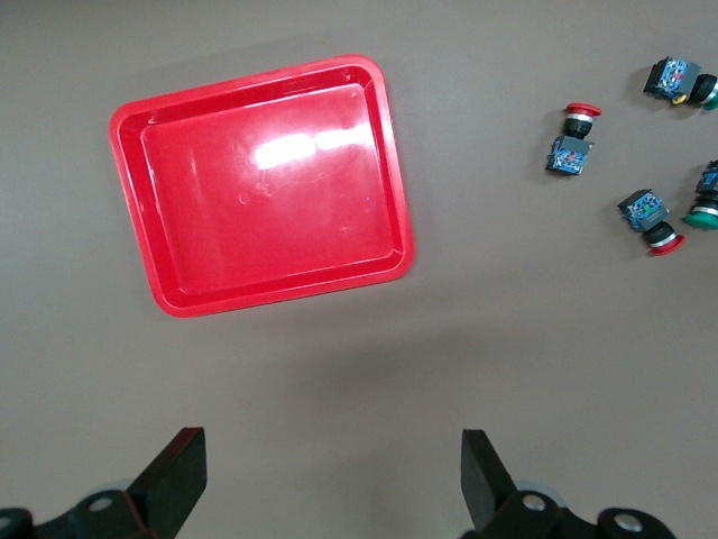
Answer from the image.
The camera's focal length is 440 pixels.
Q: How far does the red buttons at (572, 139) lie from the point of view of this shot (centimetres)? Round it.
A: 50 centimetres
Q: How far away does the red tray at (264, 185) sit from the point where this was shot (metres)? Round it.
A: 0.54 metres
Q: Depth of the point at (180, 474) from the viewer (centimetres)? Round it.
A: 13 centimetres
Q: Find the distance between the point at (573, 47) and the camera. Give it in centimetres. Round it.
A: 51 centimetres
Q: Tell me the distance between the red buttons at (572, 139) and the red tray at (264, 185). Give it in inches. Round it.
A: 15 inches
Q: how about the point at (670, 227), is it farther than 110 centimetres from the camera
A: no
